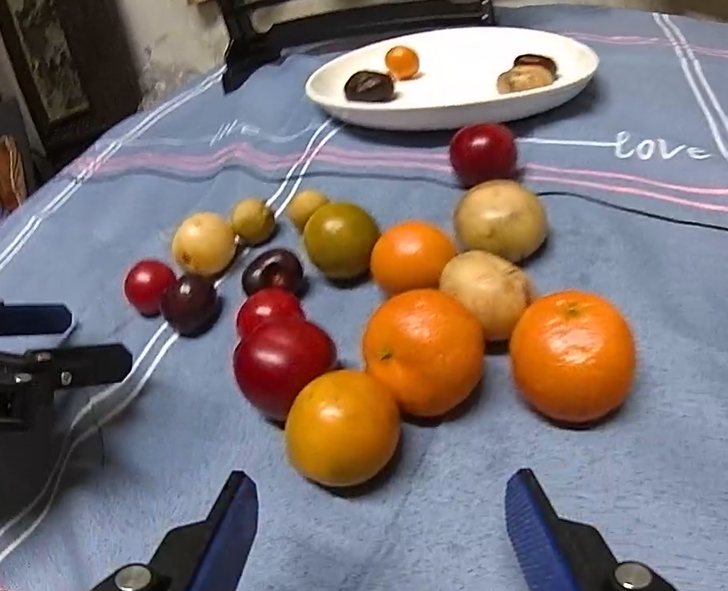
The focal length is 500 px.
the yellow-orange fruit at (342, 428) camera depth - 14 cm.
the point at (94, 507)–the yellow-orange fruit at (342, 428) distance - 12 cm.
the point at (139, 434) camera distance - 20 cm.
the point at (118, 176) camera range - 45 cm.
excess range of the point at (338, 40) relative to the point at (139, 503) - 48 cm.
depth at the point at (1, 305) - 22 cm.
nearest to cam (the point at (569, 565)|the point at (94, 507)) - The point at (569, 565).
